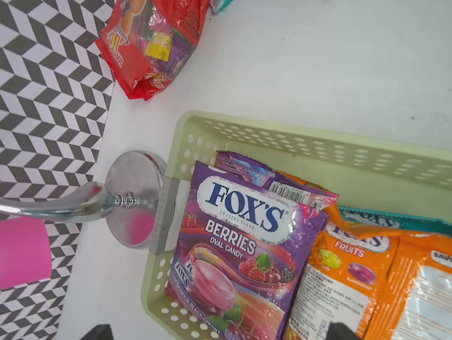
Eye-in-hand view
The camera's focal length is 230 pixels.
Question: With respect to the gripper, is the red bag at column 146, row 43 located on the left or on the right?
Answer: It's left for the red bag at column 146, row 43.

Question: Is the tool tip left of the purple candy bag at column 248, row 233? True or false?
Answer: true

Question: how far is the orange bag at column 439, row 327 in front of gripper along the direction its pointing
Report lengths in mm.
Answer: 31 mm forward.

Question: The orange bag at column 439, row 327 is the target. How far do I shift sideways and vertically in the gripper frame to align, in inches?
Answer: Shift 5.7 in to the right and 1.7 in down.

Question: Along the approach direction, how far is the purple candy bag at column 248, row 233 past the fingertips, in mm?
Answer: Something like 100 mm.

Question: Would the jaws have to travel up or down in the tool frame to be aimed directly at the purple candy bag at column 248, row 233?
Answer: You'd move down.

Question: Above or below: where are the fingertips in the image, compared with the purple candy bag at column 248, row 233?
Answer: The fingertips appear below the purple candy bag at column 248, row 233 in the image.

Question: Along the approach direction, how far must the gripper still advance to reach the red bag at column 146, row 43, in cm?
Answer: 26.7 cm along the approach axis.

